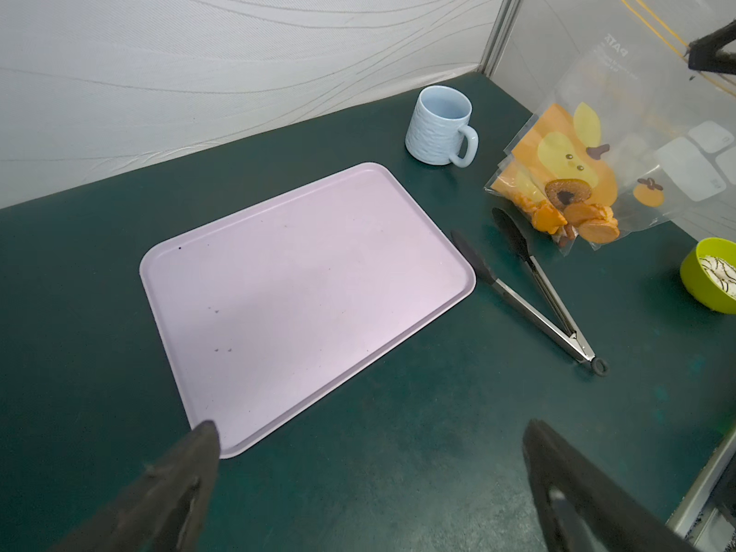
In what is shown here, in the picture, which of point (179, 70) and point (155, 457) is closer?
point (155, 457)

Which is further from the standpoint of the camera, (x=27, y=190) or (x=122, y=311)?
(x=27, y=190)

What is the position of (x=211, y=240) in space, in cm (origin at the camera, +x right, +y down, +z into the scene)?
(-21.4, -4.6, 42.6)

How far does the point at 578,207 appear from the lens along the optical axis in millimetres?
450

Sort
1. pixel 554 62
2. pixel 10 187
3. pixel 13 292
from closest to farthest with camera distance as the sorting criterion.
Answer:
pixel 13 292
pixel 10 187
pixel 554 62

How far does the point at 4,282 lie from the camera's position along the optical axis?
371mm

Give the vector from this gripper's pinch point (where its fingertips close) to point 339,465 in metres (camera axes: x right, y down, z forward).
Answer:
(-0.030, 0.130, 0.221)

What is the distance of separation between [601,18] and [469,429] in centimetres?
71.8

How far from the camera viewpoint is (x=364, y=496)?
308 millimetres

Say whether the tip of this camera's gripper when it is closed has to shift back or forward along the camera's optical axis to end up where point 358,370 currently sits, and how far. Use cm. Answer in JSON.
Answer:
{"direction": "forward", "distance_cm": 26.5}

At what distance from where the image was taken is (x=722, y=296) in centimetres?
42.3

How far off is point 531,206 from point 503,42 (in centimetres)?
48.1

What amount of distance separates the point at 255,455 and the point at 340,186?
36.3 cm

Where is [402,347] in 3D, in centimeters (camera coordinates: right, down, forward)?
(4.2, 8.2, 38.4)

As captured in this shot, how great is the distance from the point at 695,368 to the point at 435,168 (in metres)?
0.454

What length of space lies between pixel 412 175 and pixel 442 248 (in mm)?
150

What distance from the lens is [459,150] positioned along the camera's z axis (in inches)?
22.51

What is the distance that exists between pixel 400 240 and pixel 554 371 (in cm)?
25.5

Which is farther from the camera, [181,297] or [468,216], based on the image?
[468,216]

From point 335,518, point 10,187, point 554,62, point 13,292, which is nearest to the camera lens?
point 335,518

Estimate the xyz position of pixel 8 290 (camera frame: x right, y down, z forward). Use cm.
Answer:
(-42.1, 1.6, 36.8)

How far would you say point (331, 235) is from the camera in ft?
1.484

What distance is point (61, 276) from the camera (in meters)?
0.382

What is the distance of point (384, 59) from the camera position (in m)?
0.598

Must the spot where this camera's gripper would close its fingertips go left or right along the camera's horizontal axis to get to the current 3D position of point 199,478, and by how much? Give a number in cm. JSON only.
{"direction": "left", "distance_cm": 4.7}

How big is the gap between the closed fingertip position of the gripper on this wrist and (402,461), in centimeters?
26.6

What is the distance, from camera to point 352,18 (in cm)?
50.4
